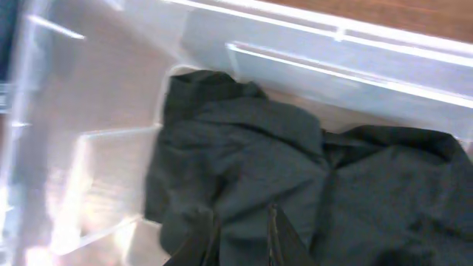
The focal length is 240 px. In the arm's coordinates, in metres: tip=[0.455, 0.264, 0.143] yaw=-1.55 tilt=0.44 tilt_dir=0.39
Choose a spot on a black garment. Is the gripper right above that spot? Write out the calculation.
Black garment: at (244, 170)
Where the gripper would land: (255, 175)
Error right in the image: about -0.009 m
Error up in the image: about 0.003 m
Image right, in the arm's axes = (cos(yaw), sin(yaw)) = (cos(-1.55), sin(-1.55)) = (0.021, -1.000)
Image up, in the arm's axes = (-sin(yaw), cos(yaw)) = (1.000, 0.021)
Move = error right * image right + error up * image up = -0.009 * (0.021, -1.000) + 0.003 * (1.000, 0.021) = (0.003, 0.009) m
Goal = tip + move = (0.455, 0.264) + (0.003, 0.009) = (0.458, 0.273) m
Distance to move = sqrt(0.003^2 + 0.009^2) = 0.009 m
Lined up (within 0.02 m)? 0.009 < 0.02, so yes
